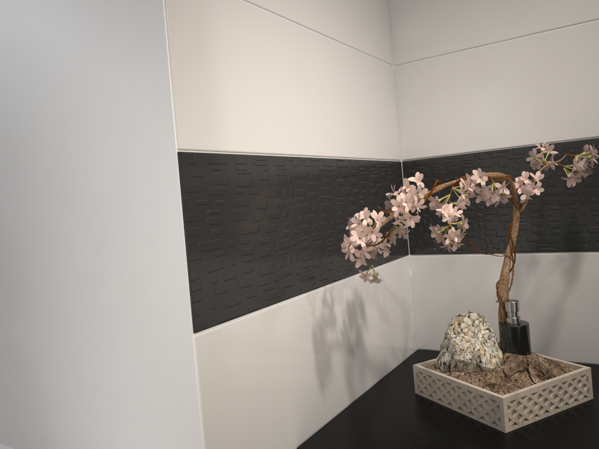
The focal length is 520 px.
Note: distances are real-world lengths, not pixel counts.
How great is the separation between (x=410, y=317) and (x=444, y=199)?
355mm

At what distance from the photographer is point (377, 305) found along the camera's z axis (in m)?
1.34

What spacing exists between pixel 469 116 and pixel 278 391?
0.90 metres

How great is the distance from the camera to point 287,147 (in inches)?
40.4

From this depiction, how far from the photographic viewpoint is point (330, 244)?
1150 mm

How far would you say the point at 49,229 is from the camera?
977mm

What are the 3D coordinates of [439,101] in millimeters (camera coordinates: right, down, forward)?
(395, -347, 1455)

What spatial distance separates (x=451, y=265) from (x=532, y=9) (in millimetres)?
704

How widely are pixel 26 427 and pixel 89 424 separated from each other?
0.21 metres

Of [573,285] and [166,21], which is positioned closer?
[166,21]

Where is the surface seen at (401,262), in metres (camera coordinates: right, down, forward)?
(0.29, 0.11, 1.49)

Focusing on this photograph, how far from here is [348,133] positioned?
1.25m

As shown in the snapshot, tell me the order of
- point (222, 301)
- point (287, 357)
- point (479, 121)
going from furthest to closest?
point (479, 121)
point (287, 357)
point (222, 301)

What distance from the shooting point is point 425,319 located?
5.04 feet

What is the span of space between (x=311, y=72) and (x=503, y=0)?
61 centimetres

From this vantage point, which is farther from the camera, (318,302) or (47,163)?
(318,302)

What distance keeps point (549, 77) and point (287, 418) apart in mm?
1030

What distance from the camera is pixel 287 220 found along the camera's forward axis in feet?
3.34

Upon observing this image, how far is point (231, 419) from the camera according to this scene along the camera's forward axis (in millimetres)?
856

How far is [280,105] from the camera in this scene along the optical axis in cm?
101

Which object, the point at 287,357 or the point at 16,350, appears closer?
the point at 287,357

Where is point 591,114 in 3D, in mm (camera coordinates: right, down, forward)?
(710, -268, 1260)

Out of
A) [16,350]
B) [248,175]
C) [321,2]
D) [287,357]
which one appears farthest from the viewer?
[321,2]
